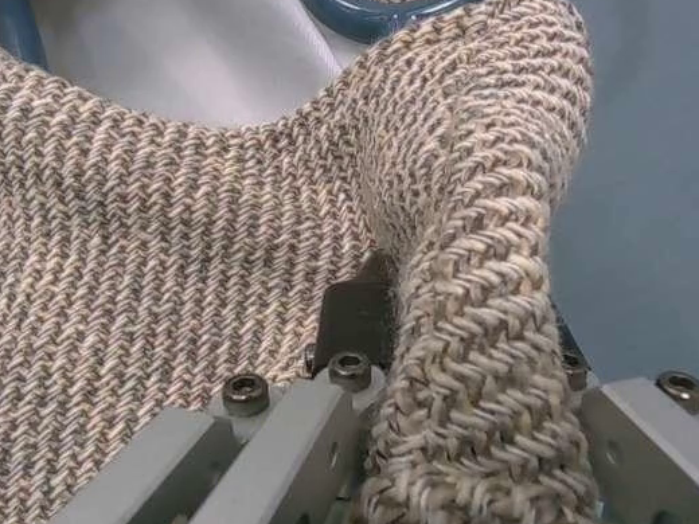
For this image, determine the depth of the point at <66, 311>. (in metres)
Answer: 0.191
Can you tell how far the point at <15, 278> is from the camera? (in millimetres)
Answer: 195
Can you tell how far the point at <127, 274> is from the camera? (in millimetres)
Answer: 191
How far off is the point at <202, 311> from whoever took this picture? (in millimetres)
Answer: 193
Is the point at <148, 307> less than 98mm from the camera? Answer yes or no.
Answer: no
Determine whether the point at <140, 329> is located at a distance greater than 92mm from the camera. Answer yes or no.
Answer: yes
